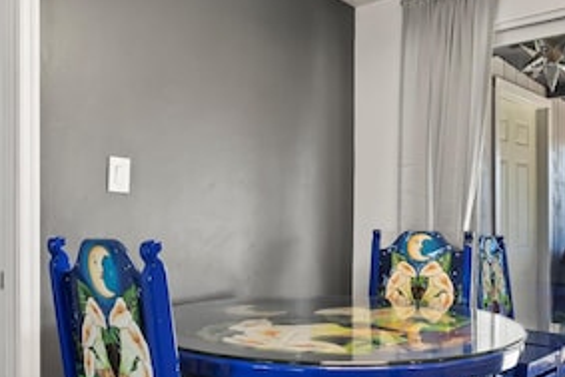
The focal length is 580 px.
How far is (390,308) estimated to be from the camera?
7.06 feet

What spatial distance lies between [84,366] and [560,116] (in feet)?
7.43

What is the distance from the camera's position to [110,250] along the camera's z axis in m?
1.23

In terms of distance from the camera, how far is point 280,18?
2.85 meters

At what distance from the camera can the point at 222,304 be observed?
2.21m

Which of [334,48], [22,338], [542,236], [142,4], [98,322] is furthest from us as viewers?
[334,48]

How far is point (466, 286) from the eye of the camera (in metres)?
2.40

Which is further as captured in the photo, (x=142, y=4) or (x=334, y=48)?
(x=334, y=48)

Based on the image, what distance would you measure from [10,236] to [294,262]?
4.52ft

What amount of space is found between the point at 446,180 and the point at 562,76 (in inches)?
27.0

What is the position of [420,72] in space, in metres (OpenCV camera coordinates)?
(0.69, -0.56, 2.90)

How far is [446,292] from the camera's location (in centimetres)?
243

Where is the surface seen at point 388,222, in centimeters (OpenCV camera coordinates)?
(57, 19, 303)

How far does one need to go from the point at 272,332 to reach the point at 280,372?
1.23 feet

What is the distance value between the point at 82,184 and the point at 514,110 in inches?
78.7

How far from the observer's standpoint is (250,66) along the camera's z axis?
106 inches

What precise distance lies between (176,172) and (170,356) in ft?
4.15

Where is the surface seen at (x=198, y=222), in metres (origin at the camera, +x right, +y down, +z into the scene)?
(-0.34, 0.15, 2.39)

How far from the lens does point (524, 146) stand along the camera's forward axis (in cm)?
277

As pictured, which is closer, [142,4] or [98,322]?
[98,322]

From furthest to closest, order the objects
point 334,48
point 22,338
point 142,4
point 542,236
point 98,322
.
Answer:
point 334,48 → point 542,236 → point 142,4 → point 22,338 → point 98,322

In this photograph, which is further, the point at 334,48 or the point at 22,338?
the point at 334,48

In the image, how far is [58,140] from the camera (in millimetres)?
1951
